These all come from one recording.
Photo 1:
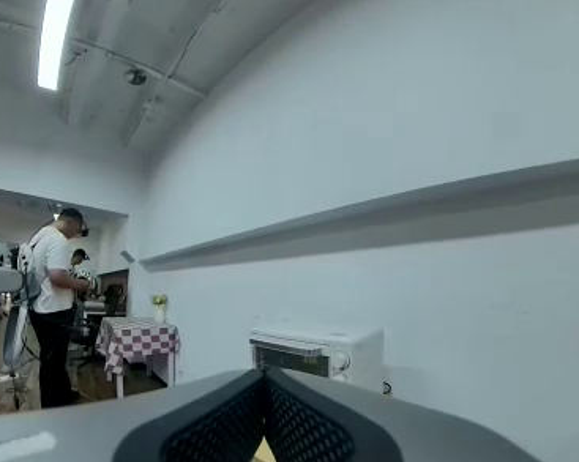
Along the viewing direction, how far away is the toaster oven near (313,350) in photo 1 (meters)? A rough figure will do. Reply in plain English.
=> The image puts the toaster oven near (313,350) in photo 1 at a depth of 0.6 m.
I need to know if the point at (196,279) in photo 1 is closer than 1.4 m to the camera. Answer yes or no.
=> no
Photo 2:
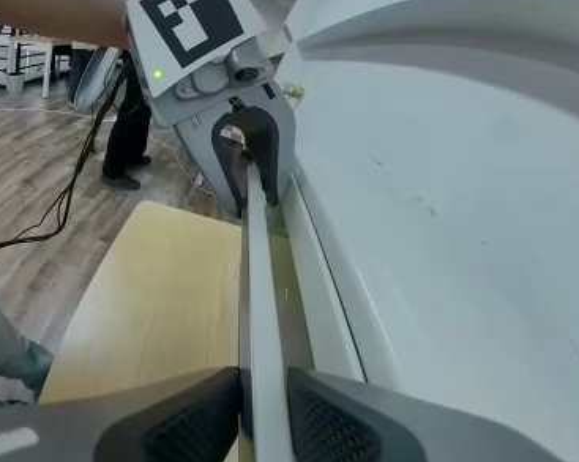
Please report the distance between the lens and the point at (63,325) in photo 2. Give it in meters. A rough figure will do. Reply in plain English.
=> The camera's distance to the point at (63,325) in photo 2 comes out to 0.7 m.
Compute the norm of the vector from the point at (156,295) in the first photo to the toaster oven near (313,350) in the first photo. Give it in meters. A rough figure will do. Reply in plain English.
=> The actual distance between the point at (156,295) in the first photo and the toaster oven near (313,350) in the first photo is close to 2.3 m.
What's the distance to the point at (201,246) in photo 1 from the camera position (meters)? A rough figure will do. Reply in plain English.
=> Along the camera's viewing axis, the point at (201,246) in photo 1 is 1.8 m out.
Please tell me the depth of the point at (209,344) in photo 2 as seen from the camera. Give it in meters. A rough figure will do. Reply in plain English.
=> The distance from the camera to the point at (209,344) in photo 2 is 0.3 m.
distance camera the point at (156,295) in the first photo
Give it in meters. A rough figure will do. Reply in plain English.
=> The point at (156,295) in the first photo sits 2.3 m from the camera.
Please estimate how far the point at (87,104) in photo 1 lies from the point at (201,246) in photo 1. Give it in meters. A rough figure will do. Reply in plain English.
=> The actual distance between the point at (87,104) in photo 1 and the point at (201,246) in photo 1 is close to 2.5 m.
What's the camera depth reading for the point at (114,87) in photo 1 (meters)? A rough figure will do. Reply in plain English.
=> The point at (114,87) in photo 1 lies at roughly 2.1 m from the camera.
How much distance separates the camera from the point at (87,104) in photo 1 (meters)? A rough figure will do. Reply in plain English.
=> Along the camera's viewing axis, the point at (87,104) in photo 1 is 2.2 m out.
